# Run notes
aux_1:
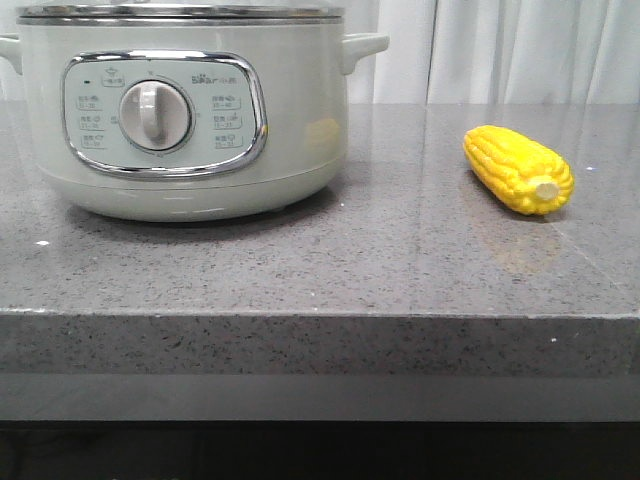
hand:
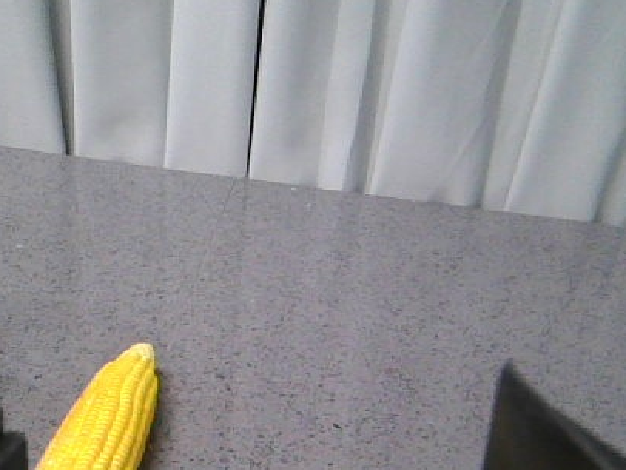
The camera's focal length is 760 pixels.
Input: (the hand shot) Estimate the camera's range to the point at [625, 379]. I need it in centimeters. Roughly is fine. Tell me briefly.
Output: About 57 centimeters from the camera.
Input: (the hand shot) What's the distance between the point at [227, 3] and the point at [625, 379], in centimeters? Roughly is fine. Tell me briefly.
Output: roughly 46 centimeters
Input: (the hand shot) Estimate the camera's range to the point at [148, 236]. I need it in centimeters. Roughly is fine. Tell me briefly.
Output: The point at [148, 236] sits about 67 centimeters away.
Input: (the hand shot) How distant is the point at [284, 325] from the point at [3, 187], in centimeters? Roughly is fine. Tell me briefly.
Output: Looks like 33 centimeters.
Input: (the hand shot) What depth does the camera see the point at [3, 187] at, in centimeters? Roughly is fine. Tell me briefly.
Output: Looks like 72 centimeters.
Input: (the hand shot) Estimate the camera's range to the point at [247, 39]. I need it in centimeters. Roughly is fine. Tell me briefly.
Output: Maybe 73 centimeters.
